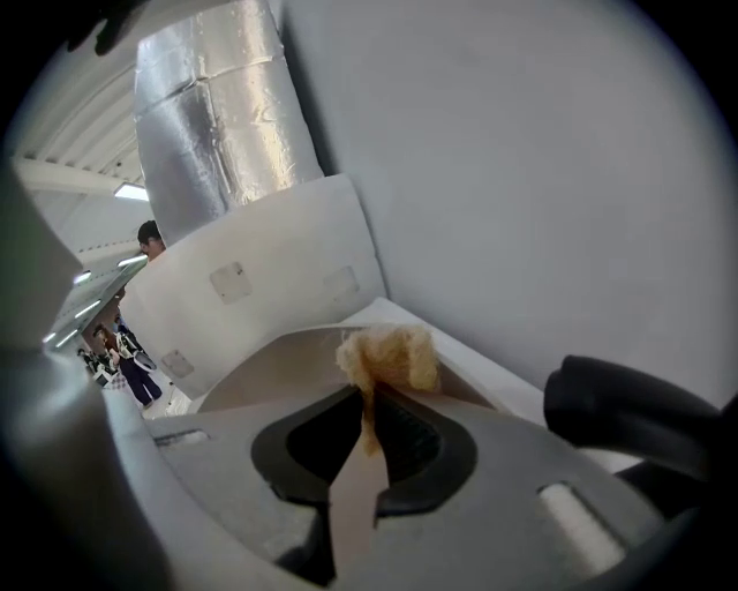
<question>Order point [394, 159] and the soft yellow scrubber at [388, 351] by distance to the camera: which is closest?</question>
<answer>soft yellow scrubber at [388, 351]</answer>
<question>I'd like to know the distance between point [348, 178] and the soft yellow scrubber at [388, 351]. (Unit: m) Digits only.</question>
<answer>0.305</answer>
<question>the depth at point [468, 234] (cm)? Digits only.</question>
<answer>15.5</answer>
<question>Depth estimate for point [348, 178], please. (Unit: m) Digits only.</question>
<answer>0.282</answer>
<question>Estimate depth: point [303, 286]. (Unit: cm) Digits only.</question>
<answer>29.9</answer>
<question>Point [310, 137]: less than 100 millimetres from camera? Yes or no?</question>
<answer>No</answer>
